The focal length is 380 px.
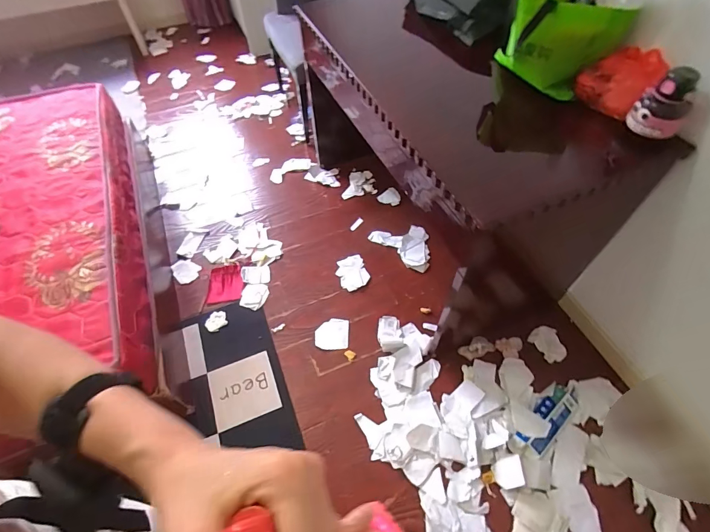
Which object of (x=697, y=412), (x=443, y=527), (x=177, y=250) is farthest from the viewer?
(x=177, y=250)

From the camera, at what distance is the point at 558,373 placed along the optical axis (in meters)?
1.27

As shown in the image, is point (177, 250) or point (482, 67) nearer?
point (482, 67)

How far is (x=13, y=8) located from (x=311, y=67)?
1565mm

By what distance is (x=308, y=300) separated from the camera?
1472 mm

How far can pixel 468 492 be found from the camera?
108.8 cm

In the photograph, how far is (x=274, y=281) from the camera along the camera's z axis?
152.4 centimetres

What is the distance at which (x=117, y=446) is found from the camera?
0.751ft

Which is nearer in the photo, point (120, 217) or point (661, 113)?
point (661, 113)

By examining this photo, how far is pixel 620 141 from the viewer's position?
93.3cm

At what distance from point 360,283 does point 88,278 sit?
2.918 ft

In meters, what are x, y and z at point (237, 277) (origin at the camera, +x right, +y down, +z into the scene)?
(-0.471, 0.047, 1.505)

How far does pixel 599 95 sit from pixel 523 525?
3.770ft

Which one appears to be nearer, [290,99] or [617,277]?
[617,277]

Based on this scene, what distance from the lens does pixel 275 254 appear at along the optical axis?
158.9 centimetres

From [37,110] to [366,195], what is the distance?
1.35m

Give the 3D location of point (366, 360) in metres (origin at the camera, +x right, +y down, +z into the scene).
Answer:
(0.039, 0.333, 1.322)

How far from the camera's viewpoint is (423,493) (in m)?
1.08

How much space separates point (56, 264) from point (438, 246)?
1.30 m

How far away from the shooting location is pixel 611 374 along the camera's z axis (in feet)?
4.09

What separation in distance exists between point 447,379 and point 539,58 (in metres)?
0.98

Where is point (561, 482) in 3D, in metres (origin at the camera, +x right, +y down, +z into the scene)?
(0.599, 0.629, 1.088)

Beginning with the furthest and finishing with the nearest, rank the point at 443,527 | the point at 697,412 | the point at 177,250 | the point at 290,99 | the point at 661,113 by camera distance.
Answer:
1. the point at 290,99
2. the point at 177,250
3. the point at 697,412
4. the point at 443,527
5. the point at 661,113
